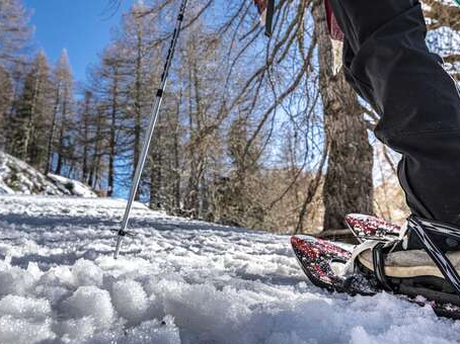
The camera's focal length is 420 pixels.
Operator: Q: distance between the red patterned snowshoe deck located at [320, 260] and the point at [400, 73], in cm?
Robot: Looks like 35.6 cm.
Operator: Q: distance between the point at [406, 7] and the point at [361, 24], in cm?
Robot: Looks like 6.9 cm.
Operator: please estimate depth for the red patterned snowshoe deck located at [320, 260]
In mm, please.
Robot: Maybe 763 mm.
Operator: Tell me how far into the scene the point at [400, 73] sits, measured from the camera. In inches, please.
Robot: Estimated at 23.2 in.
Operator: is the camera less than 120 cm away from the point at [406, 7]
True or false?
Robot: true
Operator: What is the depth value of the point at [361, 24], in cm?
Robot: Roughly 61.8 cm from the viewpoint.
